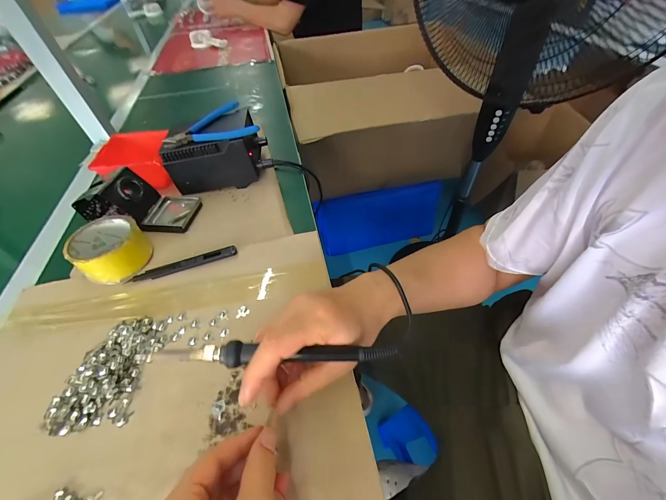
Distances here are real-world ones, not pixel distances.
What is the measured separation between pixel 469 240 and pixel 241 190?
37.5 centimetres

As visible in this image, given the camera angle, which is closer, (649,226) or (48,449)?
(649,226)

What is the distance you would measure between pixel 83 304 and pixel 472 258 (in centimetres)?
49.9

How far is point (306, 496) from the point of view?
0.775 feet

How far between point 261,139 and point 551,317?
495mm

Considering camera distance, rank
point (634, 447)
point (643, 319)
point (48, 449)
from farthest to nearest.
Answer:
point (48, 449) → point (634, 447) → point (643, 319)

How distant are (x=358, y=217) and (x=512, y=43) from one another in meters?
0.820

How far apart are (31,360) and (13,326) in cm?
7.1

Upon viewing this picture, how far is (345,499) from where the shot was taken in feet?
0.772

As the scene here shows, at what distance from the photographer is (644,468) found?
22.6 centimetres

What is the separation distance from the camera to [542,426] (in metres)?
0.306

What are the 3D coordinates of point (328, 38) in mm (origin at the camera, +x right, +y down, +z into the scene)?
(-20, -845, 1153)

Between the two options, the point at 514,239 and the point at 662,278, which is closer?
the point at 662,278

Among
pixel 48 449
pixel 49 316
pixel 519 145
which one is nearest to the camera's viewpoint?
pixel 48 449

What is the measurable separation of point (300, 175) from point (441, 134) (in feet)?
3.189

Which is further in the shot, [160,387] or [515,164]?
[515,164]

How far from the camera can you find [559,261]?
0.953 feet

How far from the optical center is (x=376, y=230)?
132.9 centimetres

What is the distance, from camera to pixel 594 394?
0.274 metres

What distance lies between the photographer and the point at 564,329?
304 millimetres

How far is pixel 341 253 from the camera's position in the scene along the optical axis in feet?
4.553

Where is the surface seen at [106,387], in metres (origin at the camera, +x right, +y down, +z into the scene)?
(-0.235, 0.142, 0.299)

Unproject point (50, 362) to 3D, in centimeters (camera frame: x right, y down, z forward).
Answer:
(-31.4, 12.6, 32.2)
